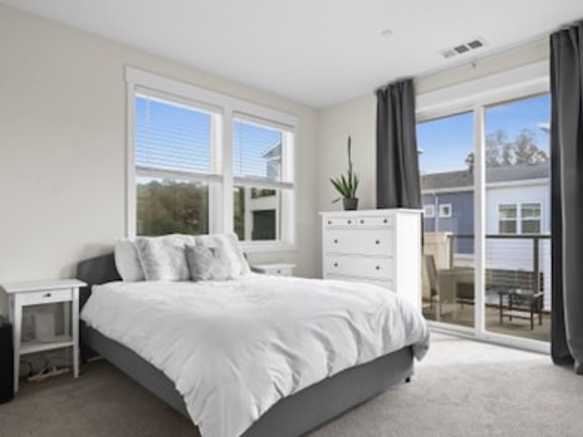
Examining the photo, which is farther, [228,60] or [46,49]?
[228,60]

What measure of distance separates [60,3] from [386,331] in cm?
313

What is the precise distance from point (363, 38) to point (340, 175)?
1810 millimetres

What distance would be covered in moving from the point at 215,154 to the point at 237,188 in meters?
0.43

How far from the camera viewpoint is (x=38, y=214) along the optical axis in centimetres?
305

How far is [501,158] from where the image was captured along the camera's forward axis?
11.9 feet

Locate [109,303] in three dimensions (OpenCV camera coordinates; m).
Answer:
(-1.17, 0.56, 2.65)

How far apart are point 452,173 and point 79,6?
3482 millimetres

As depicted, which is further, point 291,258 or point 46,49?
point 291,258

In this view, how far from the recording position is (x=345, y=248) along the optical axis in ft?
13.4

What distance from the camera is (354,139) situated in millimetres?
4692

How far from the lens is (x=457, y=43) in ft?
10.9

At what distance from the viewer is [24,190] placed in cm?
300

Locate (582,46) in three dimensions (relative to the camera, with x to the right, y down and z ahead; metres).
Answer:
(2.18, -1.28, 2.88)

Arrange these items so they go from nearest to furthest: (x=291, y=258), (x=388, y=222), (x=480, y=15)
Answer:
(x=480, y=15)
(x=388, y=222)
(x=291, y=258)

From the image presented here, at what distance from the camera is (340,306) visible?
84.9 inches

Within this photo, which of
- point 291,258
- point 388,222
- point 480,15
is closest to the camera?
point 480,15

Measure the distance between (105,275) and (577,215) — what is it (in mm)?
3681

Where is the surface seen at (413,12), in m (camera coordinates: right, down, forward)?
(0.89, -1.48, 2.87)

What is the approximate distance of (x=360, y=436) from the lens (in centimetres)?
195

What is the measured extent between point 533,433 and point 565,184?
6.15 ft

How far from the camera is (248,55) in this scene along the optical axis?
12.0 feet

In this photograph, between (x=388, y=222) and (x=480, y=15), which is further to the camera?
(x=388, y=222)
